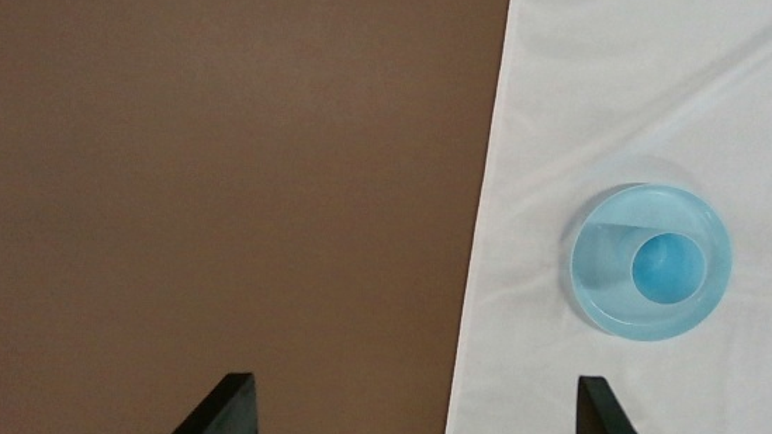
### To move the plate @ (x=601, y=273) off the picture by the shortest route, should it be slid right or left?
right

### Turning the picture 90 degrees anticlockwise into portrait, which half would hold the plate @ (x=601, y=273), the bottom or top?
top

